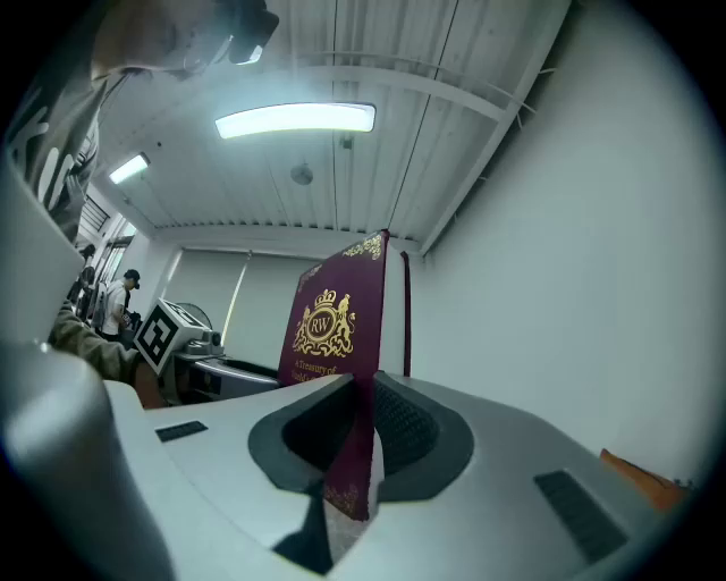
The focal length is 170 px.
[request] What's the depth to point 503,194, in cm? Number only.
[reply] 104.8
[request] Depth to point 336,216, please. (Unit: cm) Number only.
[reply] 213.3
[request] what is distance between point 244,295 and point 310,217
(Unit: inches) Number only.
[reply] 57.1
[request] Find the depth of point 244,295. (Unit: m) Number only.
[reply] 2.163
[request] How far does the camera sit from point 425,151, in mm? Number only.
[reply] 1251
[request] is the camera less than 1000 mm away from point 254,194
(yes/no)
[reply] no
